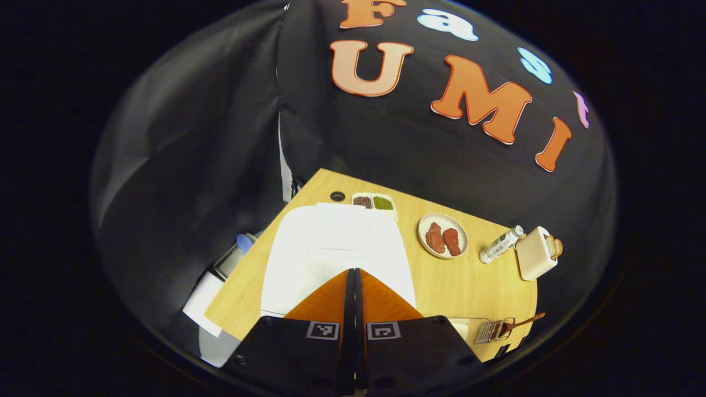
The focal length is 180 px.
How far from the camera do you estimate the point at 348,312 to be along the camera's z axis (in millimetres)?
80

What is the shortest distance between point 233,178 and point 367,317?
2.747ft

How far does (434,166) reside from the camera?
637mm

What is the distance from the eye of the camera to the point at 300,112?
757 mm

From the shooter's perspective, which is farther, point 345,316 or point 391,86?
point 391,86

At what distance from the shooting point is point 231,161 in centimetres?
62.2

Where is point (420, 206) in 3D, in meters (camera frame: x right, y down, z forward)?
(0.271, 0.035, 0.659)

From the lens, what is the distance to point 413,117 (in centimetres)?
55.9

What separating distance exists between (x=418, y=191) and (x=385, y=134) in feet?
1.025

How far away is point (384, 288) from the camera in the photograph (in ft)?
0.362

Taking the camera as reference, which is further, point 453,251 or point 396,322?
point 453,251

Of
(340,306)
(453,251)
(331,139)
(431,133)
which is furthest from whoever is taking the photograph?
(331,139)

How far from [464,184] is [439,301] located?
0.508 m

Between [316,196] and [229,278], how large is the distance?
428 mm

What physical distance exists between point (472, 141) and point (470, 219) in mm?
379

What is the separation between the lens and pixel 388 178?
0.782 m

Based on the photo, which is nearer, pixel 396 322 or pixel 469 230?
pixel 396 322

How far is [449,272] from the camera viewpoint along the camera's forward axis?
437mm

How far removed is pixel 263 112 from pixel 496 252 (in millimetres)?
1160

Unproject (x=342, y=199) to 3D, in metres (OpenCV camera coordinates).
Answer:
(-0.033, 0.004, 0.628)

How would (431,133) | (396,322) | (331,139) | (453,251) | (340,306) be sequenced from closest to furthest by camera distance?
1. (396,322)
2. (340,306)
3. (453,251)
4. (431,133)
5. (331,139)

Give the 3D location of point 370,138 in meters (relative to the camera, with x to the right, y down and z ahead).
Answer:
(0.079, -0.286, 0.697)

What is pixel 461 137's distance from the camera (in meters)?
0.515
